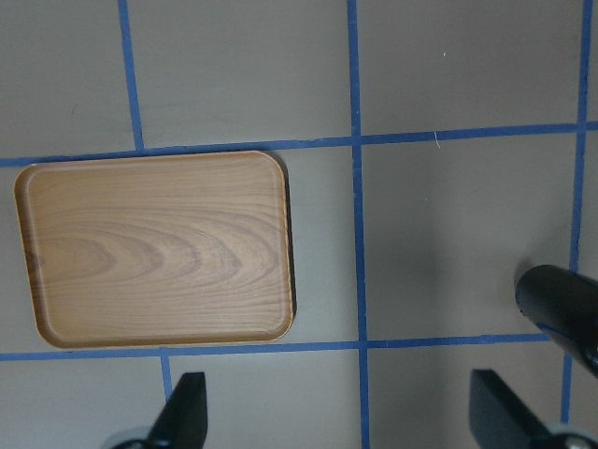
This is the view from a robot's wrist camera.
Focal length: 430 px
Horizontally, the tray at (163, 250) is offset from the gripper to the left.
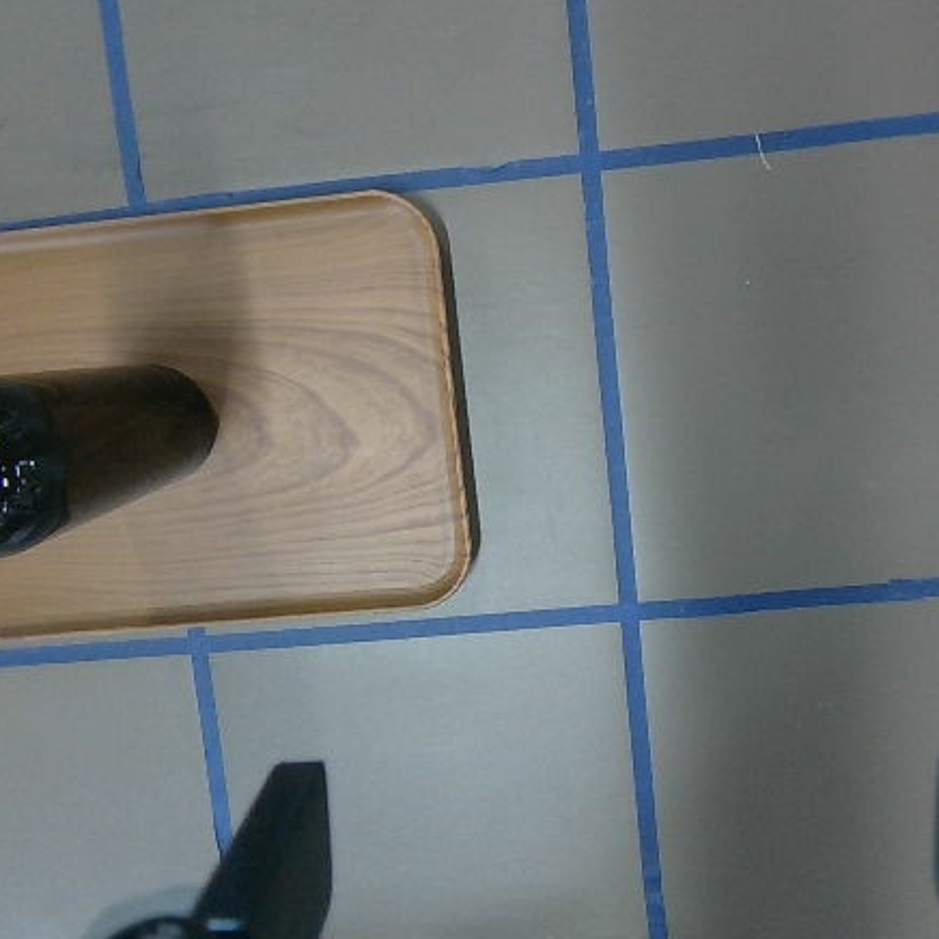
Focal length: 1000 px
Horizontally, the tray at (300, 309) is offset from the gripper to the left.
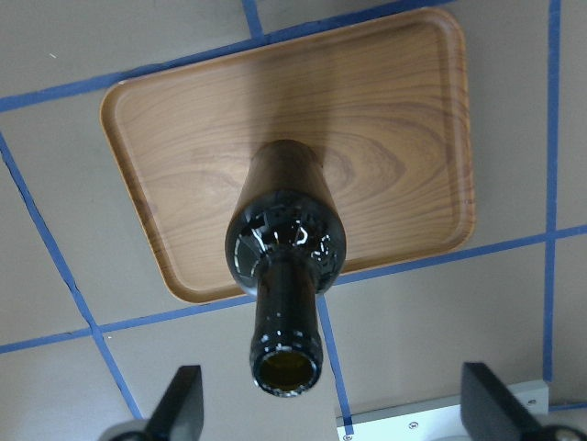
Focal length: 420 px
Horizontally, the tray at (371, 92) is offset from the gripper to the right.
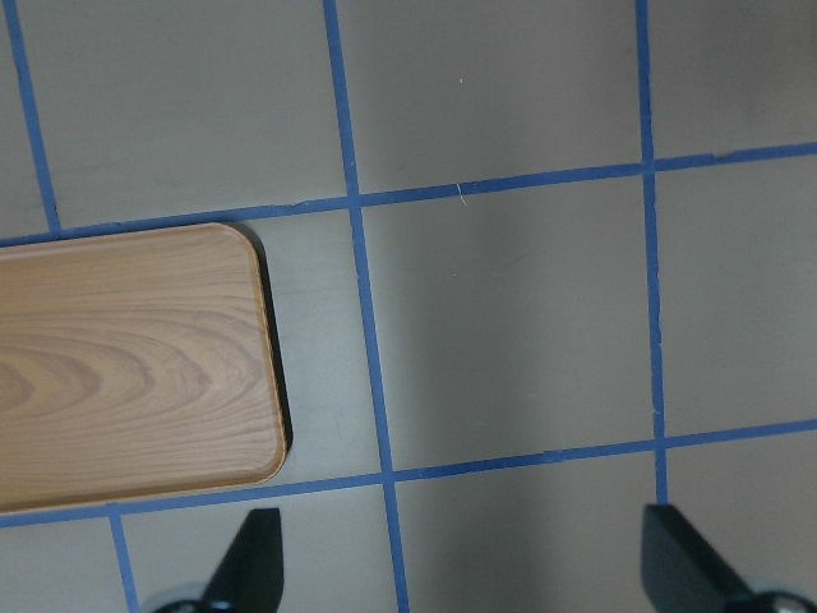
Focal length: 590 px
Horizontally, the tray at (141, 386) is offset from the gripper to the left.
